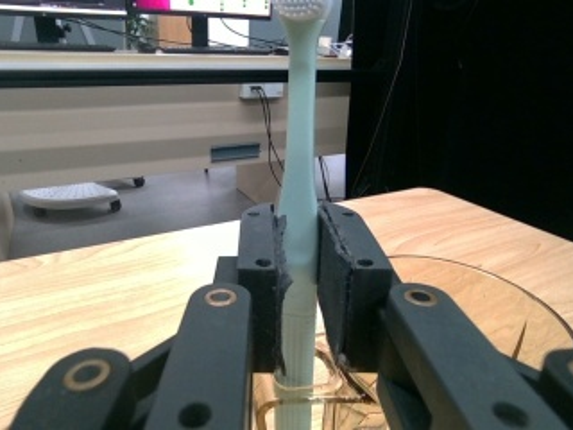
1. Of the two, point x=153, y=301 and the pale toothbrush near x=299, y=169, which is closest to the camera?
The pale toothbrush near x=299, y=169 is closer.
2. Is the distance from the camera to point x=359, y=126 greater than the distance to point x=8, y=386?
yes
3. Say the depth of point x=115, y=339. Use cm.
Roughly 25 cm.
